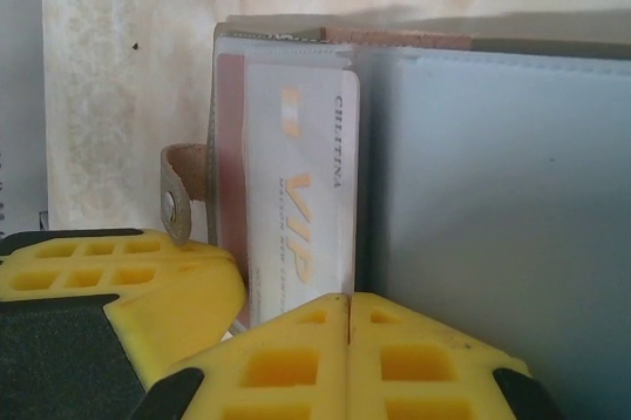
From the end effector fingertips to the thin card at (299,109) it is 4.5 cm.
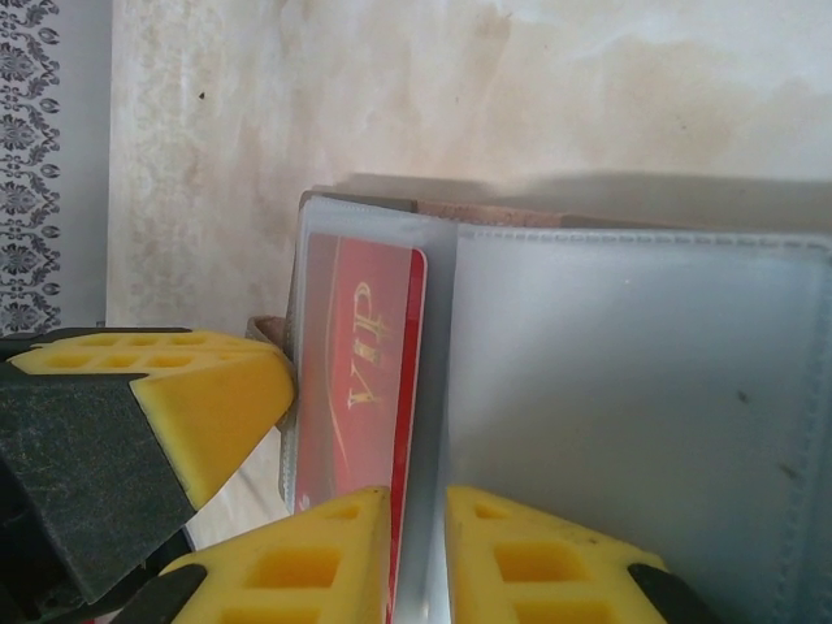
From the end effector fingertips to the red card at (365,286) it is 5.4 cm.
